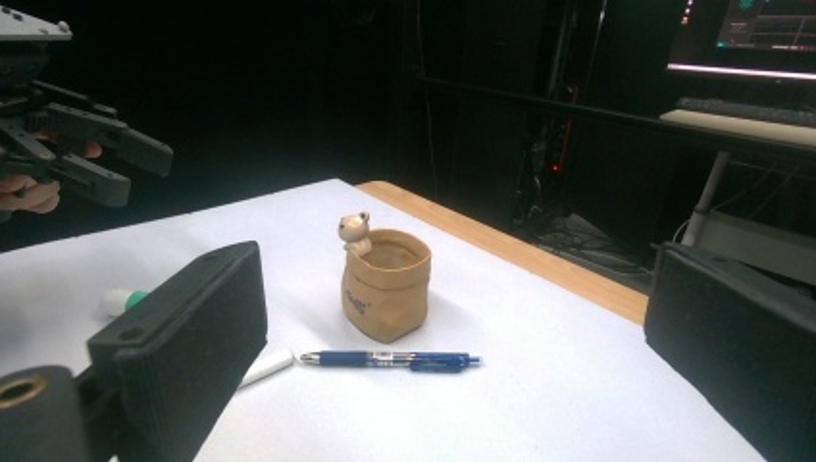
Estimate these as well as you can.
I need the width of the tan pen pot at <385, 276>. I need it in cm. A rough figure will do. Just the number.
7

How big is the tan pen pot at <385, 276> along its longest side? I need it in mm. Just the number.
104

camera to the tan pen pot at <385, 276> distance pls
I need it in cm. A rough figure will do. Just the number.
34

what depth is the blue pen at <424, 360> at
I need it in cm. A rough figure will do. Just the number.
35

